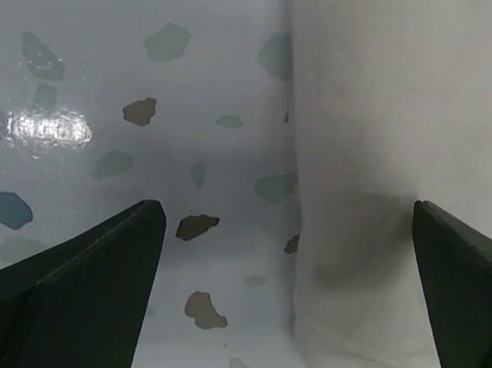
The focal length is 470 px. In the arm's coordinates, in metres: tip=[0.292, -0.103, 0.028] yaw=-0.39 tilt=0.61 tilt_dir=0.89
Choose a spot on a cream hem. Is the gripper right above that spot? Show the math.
Cream hem: pixel (399, 319)
Spot straight below the gripper: (278, 188)
Error right in the image ≈ 0.043 m
Error up in the image ≈ -0.049 m
Image right, in the arm's axes = (cos(yaw), sin(yaw)) = (cos(-0.39), sin(-0.39)) = (0.925, -0.380)
Image up, in the arm's axes = (-sin(yaw), cos(yaw)) = (0.380, 0.925)
Move = error right · image right + error up · image up = 0.043 · (0.925, -0.380) + (-0.049) · (0.380, 0.925) = (0.021, -0.062) m
New position = tip + move = (0.292, -0.103) + (0.021, -0.062) = (0.313, -0.165) m
Length of the move = √(0.021² + (-0.062)²) = 0.065 m
Lined up (within 0.02 m)? 0.065 ≥ 0.02, so no
